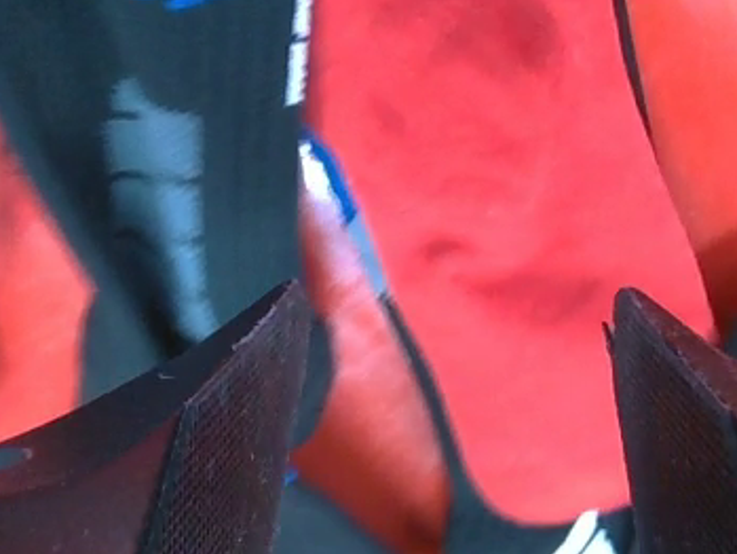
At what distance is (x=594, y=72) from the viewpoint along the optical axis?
18.1cm

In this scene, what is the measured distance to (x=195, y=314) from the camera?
7.38 inches

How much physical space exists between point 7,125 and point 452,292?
0.10 meters

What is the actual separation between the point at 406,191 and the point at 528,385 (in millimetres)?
63

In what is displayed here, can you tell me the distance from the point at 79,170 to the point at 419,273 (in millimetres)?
79

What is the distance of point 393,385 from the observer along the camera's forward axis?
0.23 m

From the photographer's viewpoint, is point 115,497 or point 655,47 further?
point 655,47

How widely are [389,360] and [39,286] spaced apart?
8.8 centimetres

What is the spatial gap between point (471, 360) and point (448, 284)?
0.02 m

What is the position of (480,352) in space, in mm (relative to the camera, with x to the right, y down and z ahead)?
(29, 19, 211)

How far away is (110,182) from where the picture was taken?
7.02 inches

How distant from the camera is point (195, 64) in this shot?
0.528 ft

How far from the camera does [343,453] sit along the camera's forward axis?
0.24 metres

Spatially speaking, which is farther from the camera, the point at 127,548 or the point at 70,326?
the point at 70,326

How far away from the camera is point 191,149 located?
0.17m

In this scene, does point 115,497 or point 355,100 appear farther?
point 355,100

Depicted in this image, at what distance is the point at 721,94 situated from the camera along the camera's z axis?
193 mm

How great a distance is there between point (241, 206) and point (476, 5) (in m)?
0.07

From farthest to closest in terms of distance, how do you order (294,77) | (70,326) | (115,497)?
(70,326) > (294,77) > (115,497)

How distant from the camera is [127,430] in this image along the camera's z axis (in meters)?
0.09

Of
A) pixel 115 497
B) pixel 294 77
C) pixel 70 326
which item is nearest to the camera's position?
pixel 115 497

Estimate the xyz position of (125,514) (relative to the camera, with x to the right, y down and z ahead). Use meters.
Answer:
(-0.020, 0.020, 0.074)

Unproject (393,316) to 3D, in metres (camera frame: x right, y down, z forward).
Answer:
(0.007, 0.010, 0.213)
